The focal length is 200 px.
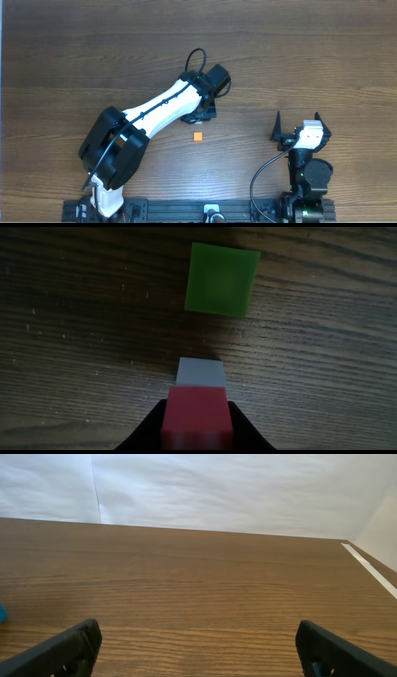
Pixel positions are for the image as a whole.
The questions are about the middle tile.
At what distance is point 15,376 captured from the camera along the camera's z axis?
128mm

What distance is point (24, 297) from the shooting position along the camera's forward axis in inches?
4.28

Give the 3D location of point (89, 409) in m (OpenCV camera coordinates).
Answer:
(-0.072, 0.049, 0.138)

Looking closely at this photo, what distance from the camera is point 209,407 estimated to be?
0.08 metres

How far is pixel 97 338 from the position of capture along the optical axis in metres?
0.12

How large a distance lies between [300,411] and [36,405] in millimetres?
181

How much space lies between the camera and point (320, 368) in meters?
0.12

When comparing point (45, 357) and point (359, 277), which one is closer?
point (359, 277)

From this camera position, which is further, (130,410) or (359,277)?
(130,410)

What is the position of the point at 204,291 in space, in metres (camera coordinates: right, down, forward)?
(0.004, -0.019, 0.079)

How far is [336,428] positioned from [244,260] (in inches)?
5.57

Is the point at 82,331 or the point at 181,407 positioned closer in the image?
the point at 181,407

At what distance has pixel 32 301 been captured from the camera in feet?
0.36

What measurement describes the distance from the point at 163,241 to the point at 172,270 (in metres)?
0.01

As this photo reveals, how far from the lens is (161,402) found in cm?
9.3

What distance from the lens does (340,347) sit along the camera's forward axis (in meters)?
0.12

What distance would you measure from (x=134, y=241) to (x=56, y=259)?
1.64 inches

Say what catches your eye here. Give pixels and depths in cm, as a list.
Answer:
- green cube (221, 278): 7.7 cm
- red cube (195, 419): 7.4 cm
- grey cube (201, 371): 10.8 cm
